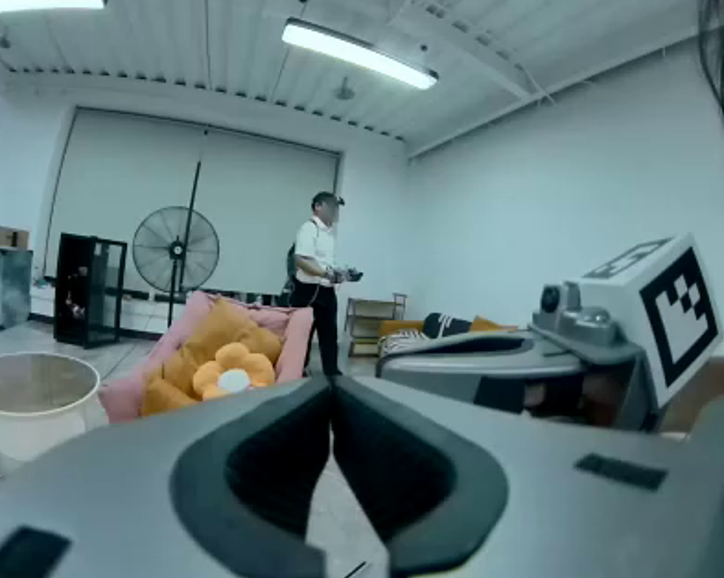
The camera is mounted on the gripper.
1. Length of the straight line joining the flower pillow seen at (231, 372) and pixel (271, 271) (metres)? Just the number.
2.40
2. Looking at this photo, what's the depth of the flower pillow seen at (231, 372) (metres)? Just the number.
0.97
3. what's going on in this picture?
a gripper's view of a white-walled room where a person in a white shirt stands behind a pink sofa with cushions, with a big fan near the back wall.
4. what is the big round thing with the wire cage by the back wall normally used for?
blowing air to cool a room
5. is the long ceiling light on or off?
the ceiling light is on.
